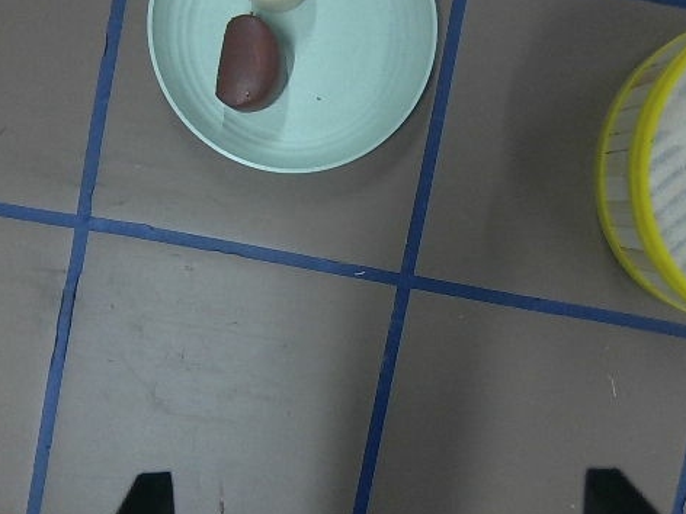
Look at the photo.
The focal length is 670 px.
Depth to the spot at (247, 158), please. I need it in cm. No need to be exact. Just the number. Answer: 47
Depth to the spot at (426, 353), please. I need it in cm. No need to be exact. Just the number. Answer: 51
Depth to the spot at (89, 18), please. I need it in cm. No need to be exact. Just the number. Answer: 48
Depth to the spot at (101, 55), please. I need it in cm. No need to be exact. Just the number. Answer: 48
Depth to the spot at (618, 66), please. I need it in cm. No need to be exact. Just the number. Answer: 50
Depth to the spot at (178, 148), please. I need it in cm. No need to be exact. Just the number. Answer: 49
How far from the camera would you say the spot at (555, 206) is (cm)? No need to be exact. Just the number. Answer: 51
